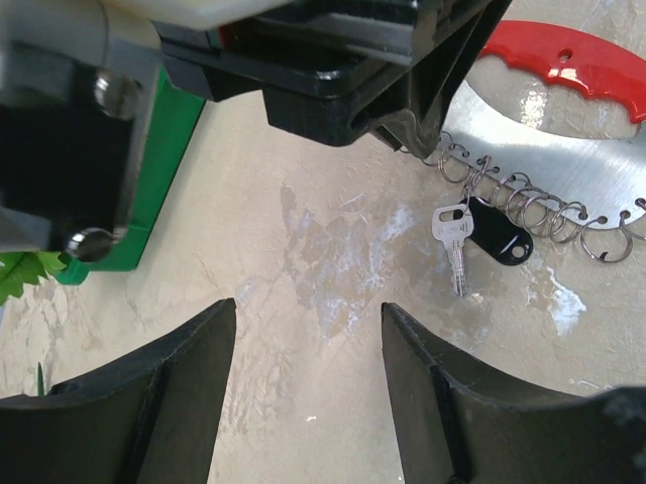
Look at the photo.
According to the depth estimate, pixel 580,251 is 200 millimetres from the camera.
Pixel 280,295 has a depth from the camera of 285 millimetres.
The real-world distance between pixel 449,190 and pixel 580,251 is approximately 77 millimetres.
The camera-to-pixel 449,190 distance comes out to 236 millimetres.
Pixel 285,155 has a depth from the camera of 301 millimetres.
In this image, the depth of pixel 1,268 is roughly 272 millimetres.
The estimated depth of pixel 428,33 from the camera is 70 millimetres.
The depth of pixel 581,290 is 197 millimetres.
